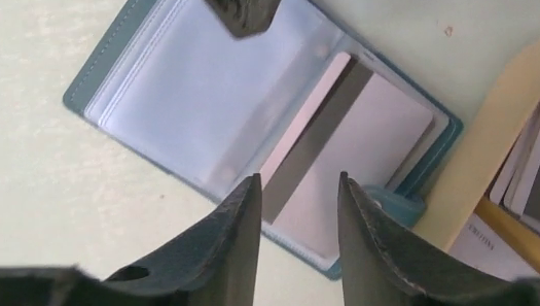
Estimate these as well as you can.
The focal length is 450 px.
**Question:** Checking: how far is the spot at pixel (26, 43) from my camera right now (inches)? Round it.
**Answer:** 8 inches

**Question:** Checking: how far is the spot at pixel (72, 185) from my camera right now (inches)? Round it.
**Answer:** 9 inches

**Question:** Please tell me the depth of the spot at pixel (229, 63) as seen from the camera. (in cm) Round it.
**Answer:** 19 centimetres

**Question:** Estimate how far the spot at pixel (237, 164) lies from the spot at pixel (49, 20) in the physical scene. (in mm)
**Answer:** 103 millimetres

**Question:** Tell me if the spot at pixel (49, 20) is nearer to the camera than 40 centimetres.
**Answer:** yes

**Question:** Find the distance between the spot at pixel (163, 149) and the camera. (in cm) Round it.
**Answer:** 20 centimetres

